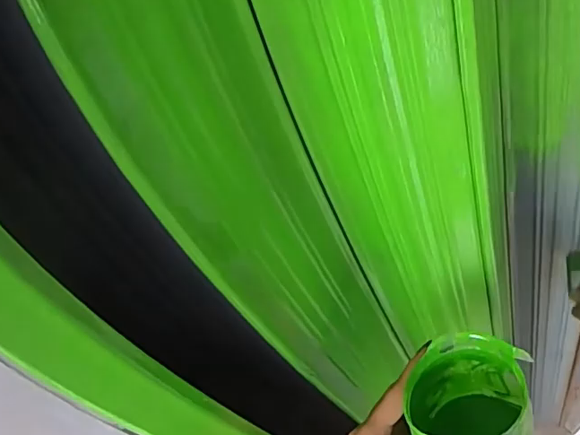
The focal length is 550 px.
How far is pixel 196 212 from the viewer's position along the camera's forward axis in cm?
25.9

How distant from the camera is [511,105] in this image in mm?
403

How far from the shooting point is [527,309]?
2.261 feet

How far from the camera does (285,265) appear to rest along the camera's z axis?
34.8cm

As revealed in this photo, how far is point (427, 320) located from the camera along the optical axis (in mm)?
505

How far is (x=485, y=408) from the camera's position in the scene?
42.6 cm

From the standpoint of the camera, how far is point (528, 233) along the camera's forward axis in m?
0.544
